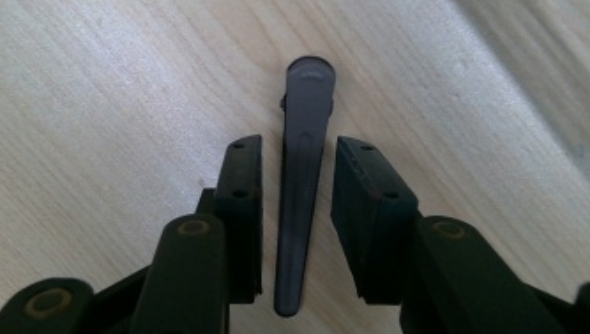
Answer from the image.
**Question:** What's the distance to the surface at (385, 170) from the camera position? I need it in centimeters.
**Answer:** 8.2 cm

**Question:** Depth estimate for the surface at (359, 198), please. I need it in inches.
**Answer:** 3.2 in

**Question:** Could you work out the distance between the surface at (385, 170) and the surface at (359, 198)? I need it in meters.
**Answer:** 0.008 m

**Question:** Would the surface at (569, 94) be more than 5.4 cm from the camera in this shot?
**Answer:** Yes

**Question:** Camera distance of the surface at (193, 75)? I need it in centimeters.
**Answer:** 11.0 cm

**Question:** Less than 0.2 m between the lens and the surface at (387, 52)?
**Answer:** Yes

